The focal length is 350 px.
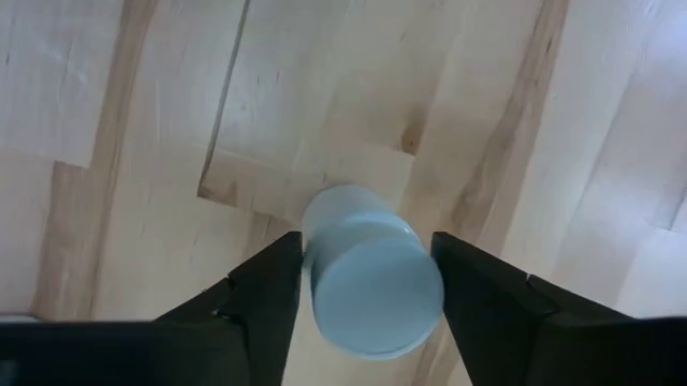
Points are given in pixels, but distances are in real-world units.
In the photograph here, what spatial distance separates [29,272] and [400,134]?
170 millimetres

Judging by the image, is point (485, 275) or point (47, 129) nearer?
point (485, 275)

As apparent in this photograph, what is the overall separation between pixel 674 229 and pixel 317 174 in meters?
0.192

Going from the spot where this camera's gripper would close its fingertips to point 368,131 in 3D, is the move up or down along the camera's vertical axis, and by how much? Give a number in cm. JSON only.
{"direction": "up", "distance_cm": 4.5}

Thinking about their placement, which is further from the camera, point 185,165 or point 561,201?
point 561,201

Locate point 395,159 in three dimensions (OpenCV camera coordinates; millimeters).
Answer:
(24, -15, 158)

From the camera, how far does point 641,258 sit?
0.184 m

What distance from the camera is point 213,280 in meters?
0.157

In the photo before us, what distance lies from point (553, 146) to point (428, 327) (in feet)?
0.395

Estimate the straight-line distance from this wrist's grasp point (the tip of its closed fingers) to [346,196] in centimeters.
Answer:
4.1

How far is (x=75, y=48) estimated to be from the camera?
134 mm

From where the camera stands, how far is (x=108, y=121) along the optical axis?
14.0 cm

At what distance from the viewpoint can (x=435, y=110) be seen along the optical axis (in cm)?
15.6

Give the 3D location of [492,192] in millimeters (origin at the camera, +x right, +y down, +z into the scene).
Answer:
(72, 0, 167)

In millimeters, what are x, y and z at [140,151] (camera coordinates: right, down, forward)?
(-84, -17, 143)

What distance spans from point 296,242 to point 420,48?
10.4cm

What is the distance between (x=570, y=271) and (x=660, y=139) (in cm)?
7.9

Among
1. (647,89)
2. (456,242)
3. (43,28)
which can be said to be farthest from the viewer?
(647,89)

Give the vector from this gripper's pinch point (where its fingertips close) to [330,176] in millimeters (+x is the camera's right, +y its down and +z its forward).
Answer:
(-16, -25, 46)

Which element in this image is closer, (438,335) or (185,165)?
(185,165)

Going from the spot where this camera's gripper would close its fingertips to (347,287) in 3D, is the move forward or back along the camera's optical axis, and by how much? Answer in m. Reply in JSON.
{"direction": "back", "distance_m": 0.019}

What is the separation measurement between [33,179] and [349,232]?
136 millimetres

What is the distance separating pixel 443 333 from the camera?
0.581 feet

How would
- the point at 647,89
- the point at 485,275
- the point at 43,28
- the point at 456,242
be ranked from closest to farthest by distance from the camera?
the point at 485,275, the point at 456,242, the point at 43,28, the point at 647,89

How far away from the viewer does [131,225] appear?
0.148 m

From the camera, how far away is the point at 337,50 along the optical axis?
0.146m

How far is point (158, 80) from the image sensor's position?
13.9 cm
